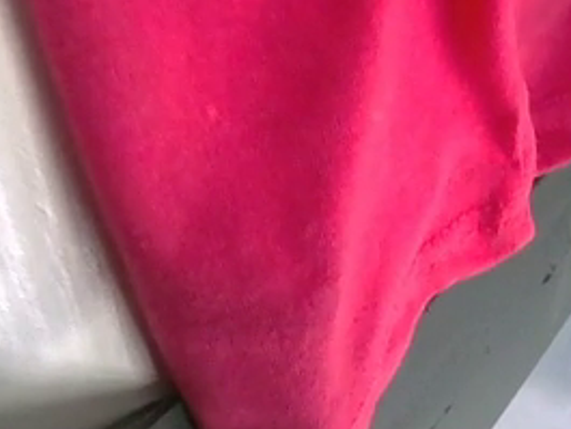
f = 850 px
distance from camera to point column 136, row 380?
13.9 cm
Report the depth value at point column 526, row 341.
35.0 cm
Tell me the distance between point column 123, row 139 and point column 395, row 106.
5.5 cm
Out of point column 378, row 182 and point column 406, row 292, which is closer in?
point column 378, row 182
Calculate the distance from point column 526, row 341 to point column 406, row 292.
19.3 cm
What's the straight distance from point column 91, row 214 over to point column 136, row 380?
3.4 cm
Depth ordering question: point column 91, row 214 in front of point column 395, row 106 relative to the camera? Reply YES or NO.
YES
